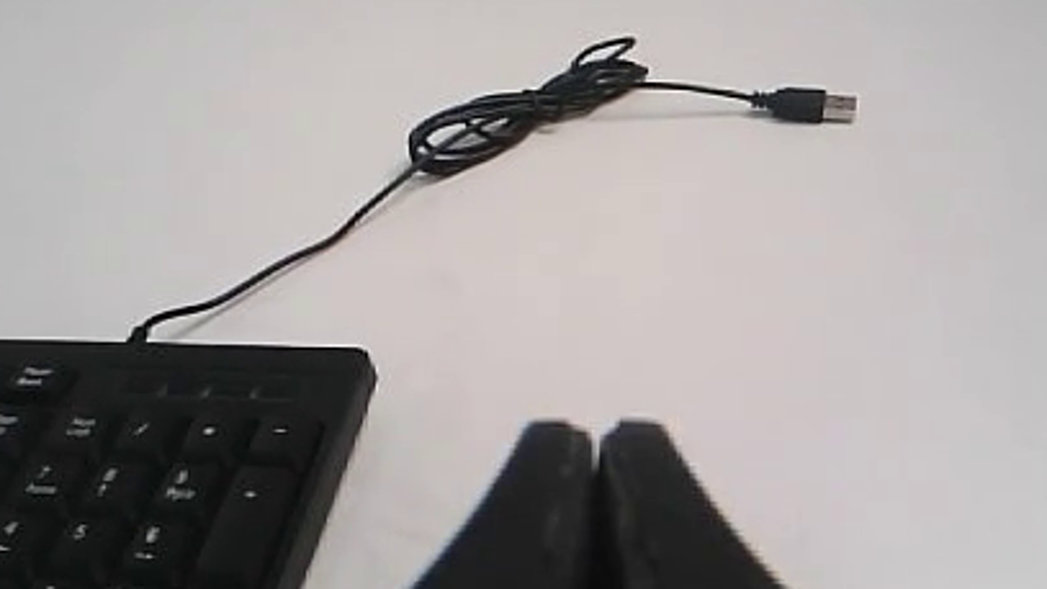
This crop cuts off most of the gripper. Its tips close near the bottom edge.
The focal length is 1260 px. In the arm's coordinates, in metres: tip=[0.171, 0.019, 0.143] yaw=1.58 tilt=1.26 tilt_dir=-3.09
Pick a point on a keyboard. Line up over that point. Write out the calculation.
Keyboard: at (32, 551)
Spot straight below the gripper: below the picture
Gap right in the picture: about -0.151 m
Gap up in the picture: about 0.127 m
Picture right, in the arm's axes = (cos(yaw), sin(yaw)) = (cos(1.58), sin(1.58)) = (-0.009, 1.000)
Picture up, in the arm's axes = (-sin(yaw), cos(yaw)) = (-1.000, -0.009)
Move = gap right * picture right + gap up * picture up = -0.151 * (-0.009, 1.000) + 0.127 * (-1.000, -0.009) = (-0.126, -0.152) m
Target = tip + move = (0.171, 0.019) + (-0.126, -0.152) = (0.045, -0.133) m
Distance to move = sqrt((-0.126)^2 + (-0.152)^2) = 0.197 m
Lined up before moving (within 0.02 m)? 0.197 >= 0.02, so no
